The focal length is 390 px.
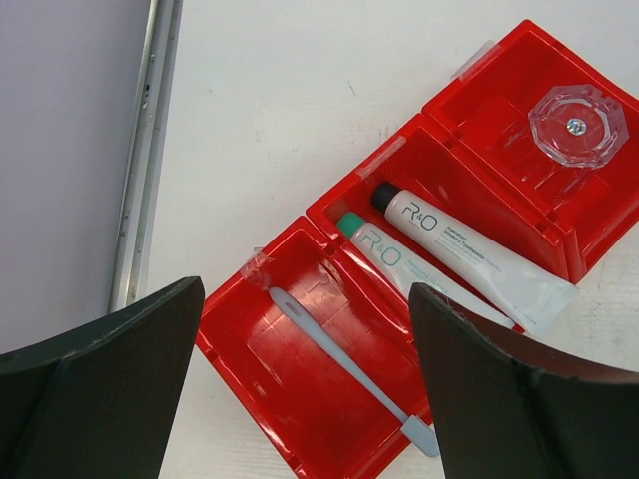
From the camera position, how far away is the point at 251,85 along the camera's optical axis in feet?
1.342

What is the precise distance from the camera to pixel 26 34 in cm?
31.9

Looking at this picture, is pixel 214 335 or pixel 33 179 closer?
pixel 214 335

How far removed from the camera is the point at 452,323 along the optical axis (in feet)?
0.334

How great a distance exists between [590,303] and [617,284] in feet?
0.096

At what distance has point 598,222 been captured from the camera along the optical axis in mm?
300

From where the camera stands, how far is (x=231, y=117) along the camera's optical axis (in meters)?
0.403

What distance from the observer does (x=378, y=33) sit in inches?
16.10

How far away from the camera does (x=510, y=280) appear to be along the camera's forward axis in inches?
11.40

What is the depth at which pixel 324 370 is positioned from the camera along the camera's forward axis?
0.333 m

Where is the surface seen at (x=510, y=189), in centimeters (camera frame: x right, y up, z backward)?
(13.8, 3.9, -27.8)

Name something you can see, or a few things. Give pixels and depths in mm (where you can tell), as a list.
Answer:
- pale blue toothbrush (344,364): 308 mm
- red bin (301,430): 296 mm
- green cap (349,224): 332 mm
- clear faceted cap (578,124)
- black cap (384,196): 333 mm

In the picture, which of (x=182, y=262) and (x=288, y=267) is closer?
(x=288, y=267)

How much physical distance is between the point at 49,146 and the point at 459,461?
0.396 m

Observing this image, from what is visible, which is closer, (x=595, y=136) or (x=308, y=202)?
(x=595, y=136)

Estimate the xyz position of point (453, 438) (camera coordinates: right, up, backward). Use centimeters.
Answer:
(3.5, -5.0, -10.1)

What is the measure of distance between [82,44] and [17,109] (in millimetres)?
113

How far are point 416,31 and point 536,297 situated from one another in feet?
0.962
